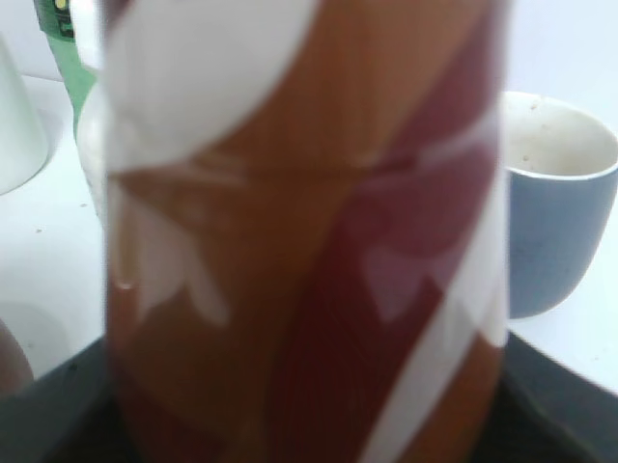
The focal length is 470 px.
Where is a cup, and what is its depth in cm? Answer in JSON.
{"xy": [561, 149], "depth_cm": 22.8}
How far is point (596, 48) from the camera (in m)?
0.283
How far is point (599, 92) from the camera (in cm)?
29.7
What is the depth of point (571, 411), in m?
0.064
